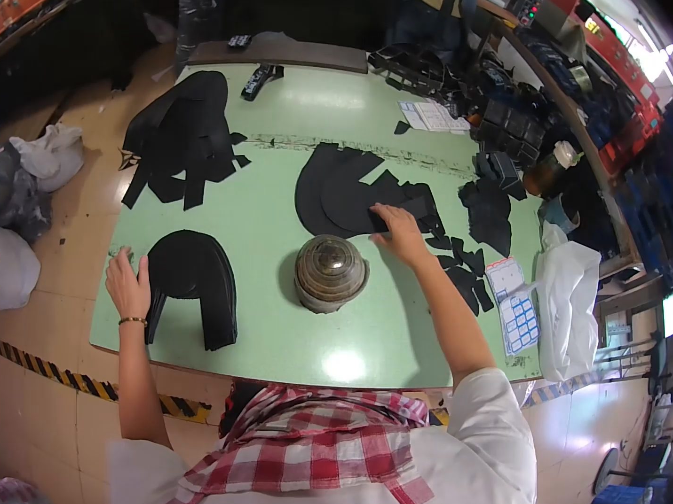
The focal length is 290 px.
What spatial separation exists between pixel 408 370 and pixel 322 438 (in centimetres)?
28.9

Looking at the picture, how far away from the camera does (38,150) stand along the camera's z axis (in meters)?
0.894

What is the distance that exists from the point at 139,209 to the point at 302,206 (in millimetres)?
370

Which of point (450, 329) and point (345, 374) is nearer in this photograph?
point (450, 329)

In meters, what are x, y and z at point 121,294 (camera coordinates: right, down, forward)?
(-0.356, 0.069, 0.383)

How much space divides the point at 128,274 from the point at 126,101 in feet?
6.511

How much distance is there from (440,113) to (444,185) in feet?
0.901

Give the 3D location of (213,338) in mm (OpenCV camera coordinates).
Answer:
(-210, 150, 454)

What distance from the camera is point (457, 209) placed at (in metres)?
0.657

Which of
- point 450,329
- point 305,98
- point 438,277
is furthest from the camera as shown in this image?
point 305,98

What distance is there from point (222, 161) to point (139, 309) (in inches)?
15.09

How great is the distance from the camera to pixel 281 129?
0.671m

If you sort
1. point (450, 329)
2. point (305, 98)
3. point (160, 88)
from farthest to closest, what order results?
1. point (160, 88)
2. point (305, 98)
3. point (450, 329)

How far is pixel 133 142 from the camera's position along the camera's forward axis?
57.1 cm

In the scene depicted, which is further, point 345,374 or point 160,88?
point 160,88

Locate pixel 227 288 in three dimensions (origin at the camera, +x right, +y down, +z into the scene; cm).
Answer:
(-19.2, 6.5, 48.6)

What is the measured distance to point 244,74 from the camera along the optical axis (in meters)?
0.736

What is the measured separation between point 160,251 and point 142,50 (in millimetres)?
2323

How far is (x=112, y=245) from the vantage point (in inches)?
19.48

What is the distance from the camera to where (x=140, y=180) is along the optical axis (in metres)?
0.551

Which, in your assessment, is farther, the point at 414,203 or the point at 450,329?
the point at 414,203

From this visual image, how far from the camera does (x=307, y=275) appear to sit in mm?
398

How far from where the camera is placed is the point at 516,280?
0.616 meters
